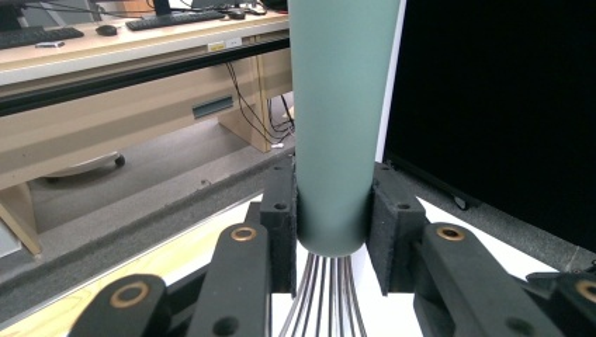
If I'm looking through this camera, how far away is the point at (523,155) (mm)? Estimated at 1181 mm.
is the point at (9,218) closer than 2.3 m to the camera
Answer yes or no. Yes
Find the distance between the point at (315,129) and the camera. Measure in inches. Roughly 3.1 in from the viewpoint.
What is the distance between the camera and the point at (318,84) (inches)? Somewhere near 2.9 in.
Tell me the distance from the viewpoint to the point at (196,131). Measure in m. Roughly 2.198 m from the viewpoint.
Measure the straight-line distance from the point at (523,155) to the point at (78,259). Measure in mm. Looks like 1877 mm.
